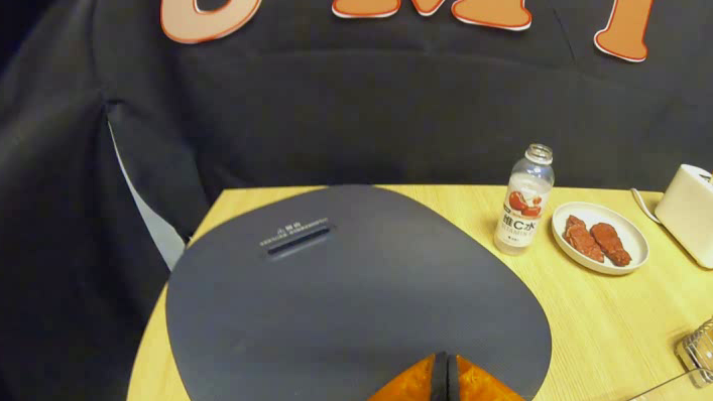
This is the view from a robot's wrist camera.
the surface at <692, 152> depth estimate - 53 cm.
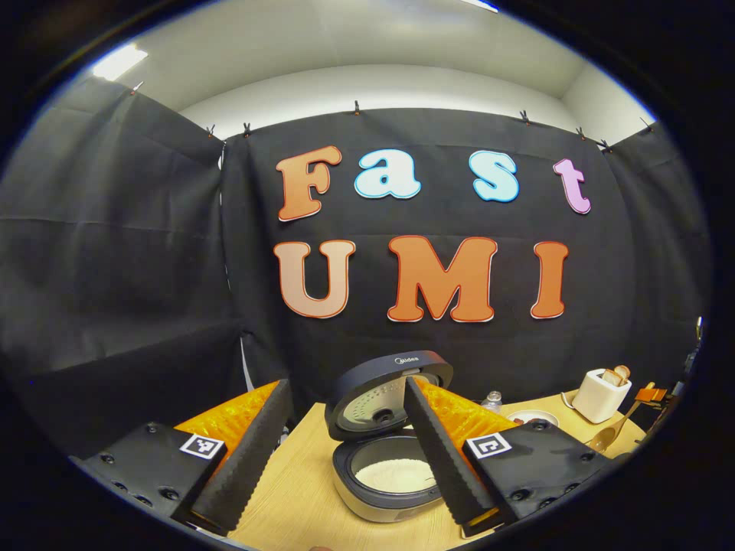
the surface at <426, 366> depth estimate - 34 cm.
